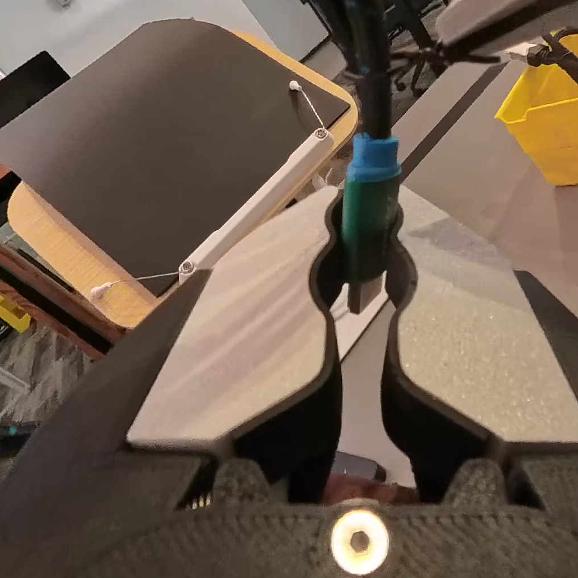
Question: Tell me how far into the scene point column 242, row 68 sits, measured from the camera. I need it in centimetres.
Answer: 53 cm

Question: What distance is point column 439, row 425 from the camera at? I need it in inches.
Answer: 3 in

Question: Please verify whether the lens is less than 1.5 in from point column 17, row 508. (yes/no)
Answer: no

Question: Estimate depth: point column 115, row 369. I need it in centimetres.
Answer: 8 cm

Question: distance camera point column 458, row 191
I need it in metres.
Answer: 0.54 m

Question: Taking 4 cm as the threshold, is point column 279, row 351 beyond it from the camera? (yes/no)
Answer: yes

